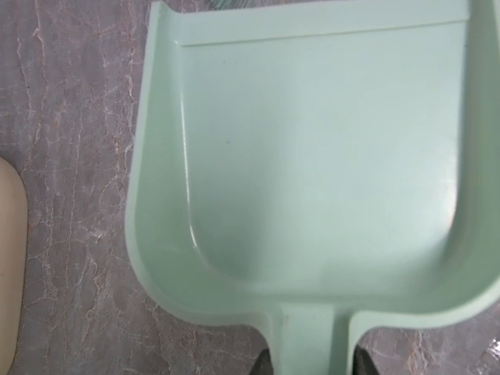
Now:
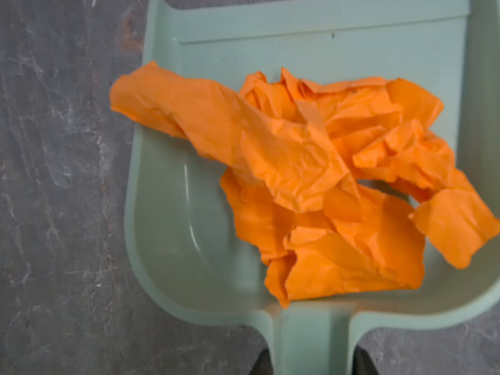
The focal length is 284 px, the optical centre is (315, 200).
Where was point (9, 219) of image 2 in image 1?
[126, 96]
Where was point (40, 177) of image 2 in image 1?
hidden
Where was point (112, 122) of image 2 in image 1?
hidden
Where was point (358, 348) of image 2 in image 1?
on the gripper
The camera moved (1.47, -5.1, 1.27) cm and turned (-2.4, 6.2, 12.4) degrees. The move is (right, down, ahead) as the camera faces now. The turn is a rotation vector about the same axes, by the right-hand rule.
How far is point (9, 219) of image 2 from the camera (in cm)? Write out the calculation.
Match in image 1: (126, 96)
Lens distortion: small, but non-square pixels can throw off triangulation
Depth by eye ≈ 15.7 cm
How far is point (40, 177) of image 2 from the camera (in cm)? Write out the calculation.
Match in image 1: hidden, so can't triangulate
Depth by eye ≈ 15.3 cm
